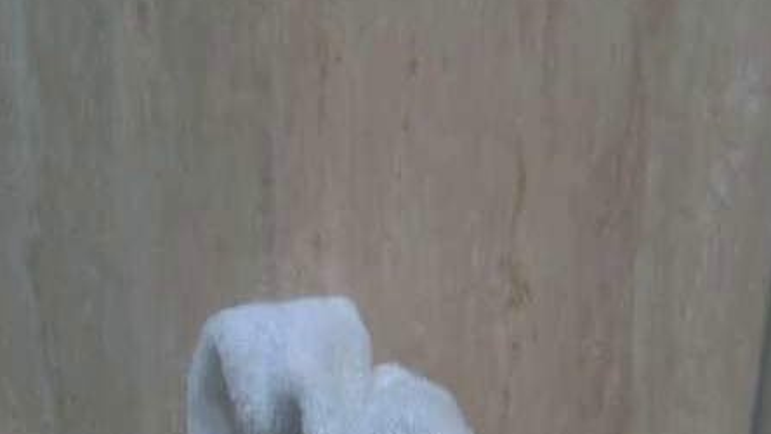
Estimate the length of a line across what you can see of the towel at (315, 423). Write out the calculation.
Actual size ≈ 9.8 cm
Opposite edges: (188, 423), (464, 423)
Apparent size = 464 - 188 = 276 px
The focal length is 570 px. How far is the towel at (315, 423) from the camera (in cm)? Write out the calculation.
Distance from the camera = focal length · actual size / apparent size = 570 · 9.8 / 276 = 20.2 cm
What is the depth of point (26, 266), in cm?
24.4
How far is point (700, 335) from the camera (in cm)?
28.4
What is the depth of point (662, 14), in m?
0.26
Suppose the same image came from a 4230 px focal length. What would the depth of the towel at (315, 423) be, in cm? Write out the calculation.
Distance from the camera = focal length · actual size / apparent size = 4230 · 9.8 / 276 = 150.2 cm
